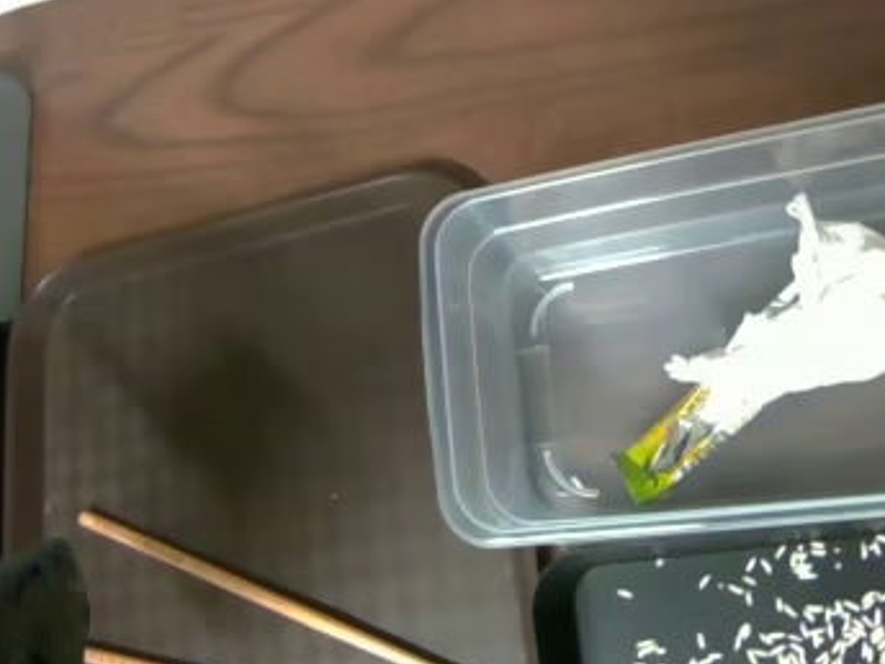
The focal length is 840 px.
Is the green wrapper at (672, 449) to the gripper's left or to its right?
right
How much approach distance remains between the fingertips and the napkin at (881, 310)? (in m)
0.213m
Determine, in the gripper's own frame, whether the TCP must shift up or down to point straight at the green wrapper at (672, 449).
down
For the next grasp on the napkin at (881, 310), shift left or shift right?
right
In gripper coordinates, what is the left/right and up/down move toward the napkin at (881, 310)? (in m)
right by 0.147m, then down by 0.058m
